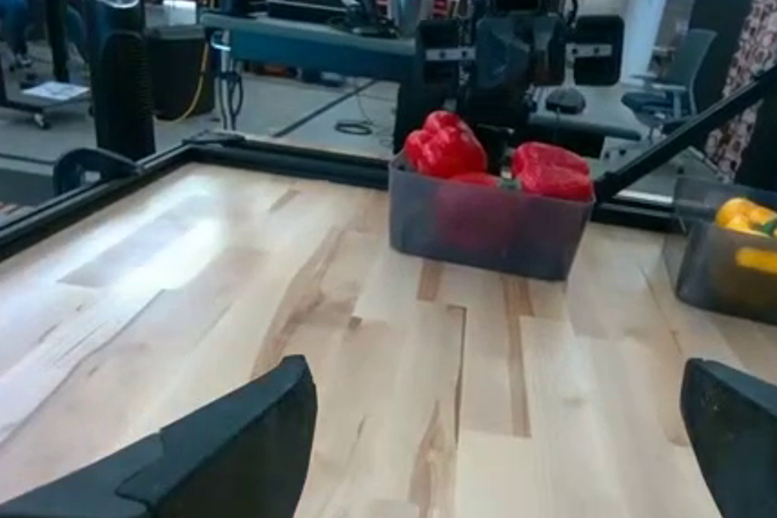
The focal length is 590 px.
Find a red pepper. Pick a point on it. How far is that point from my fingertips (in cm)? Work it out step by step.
Where the fingertips would meet: pixel (504, 384), depth ≈ 11.0 cm
Red pepper: pixel (442, 153), depth ≈ 57.8 cm
Ahead = object depth - fingertip depth = 57.8 - 11.0 = 46.8 cm
Right of the fingertips ≈ -1.8 cm
Down from the fingertips ≈ -14.4 cm
Straight-line distance = √(ahead² + right² + down²) = √(46.8² + (-1.8)² + (-14.4)²) = 49.0 cm
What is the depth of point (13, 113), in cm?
318.9
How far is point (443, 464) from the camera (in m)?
0.323
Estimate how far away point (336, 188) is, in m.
0.728
